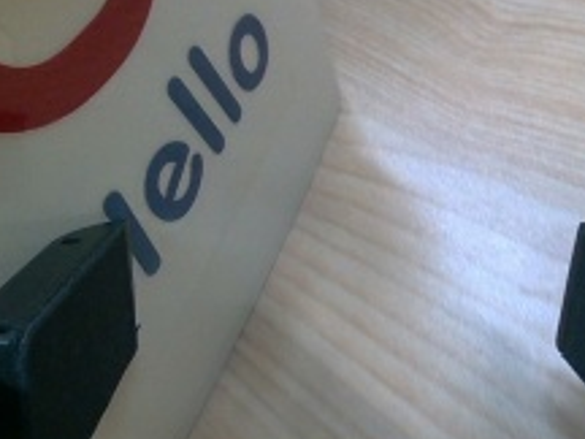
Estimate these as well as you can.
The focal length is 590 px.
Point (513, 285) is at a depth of 12.7 centimetres.
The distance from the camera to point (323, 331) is 13.5 centimetres.
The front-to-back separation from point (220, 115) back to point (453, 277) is 2.6 centimetres.
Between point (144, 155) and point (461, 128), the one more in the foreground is point (144, 155).
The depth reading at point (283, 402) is 12.9 centimetres.
